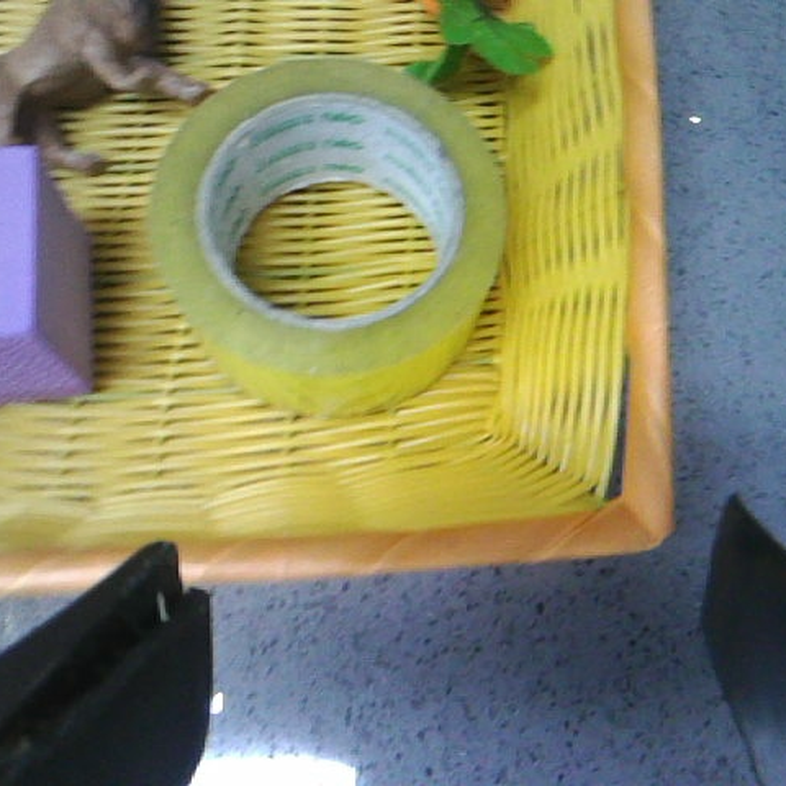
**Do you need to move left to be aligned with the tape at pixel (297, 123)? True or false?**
true

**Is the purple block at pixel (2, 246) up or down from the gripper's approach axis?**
up

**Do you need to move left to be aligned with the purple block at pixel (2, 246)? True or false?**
true

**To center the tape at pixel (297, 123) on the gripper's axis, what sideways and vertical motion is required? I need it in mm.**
51 millimeters to the left; 54 millimeters up

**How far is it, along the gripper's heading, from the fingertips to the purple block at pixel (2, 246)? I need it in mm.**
approx. 133 millimeters

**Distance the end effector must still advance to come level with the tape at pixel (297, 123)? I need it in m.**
approx. 0.189 meters

